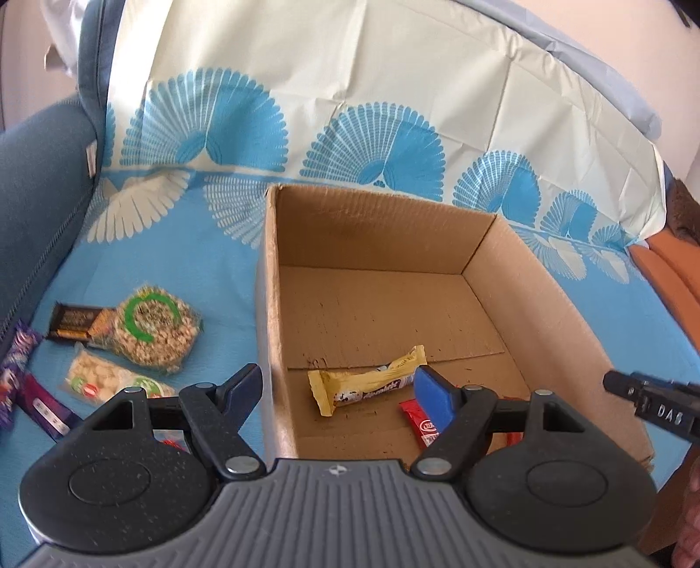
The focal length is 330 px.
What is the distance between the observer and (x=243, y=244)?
41.3 cm

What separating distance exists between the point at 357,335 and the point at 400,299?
79mm

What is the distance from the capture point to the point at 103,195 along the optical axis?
40.0 cm

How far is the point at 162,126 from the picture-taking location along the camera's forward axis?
372mm

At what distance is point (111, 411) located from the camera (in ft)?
0.243

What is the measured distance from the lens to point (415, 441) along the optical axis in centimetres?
24.9

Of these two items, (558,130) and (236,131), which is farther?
(558,130)

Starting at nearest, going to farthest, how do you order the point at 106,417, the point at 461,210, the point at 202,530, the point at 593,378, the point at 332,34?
the point at 202,530 → the point at 106,417 → the point at 593,378 → the point at 461,210 → the point at 332,34

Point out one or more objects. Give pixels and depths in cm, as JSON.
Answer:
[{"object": "cardboard box", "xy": [556, 306], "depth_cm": 27.2}]

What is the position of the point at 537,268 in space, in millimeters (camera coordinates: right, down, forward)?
(210, -25, 301)

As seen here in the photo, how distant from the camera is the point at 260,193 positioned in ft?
1.568

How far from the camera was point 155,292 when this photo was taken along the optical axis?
0.280m

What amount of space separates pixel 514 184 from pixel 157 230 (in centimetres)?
68.8

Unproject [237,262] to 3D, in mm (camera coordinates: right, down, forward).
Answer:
(-127, -37, 389)

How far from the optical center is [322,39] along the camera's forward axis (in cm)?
39.6

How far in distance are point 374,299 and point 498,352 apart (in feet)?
0.513

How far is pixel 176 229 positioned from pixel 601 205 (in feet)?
3.458

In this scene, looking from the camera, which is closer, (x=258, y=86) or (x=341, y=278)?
(x=341, y=278)
